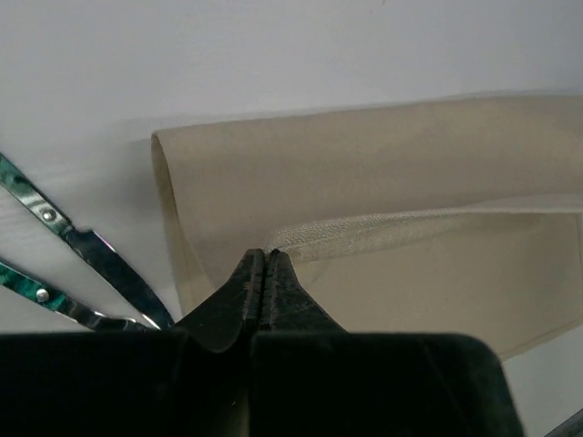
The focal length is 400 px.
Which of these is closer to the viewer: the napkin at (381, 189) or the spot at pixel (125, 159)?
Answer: The spot at pixel (125, 159).
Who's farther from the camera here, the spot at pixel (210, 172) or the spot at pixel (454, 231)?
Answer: The spot at pixel (454, 231) is the farther one.
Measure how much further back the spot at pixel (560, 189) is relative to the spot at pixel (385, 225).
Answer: Roughly 8.3 centimeters farther from the camera.
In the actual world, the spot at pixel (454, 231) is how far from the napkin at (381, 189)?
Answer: It comes to 10.2 centimeters.
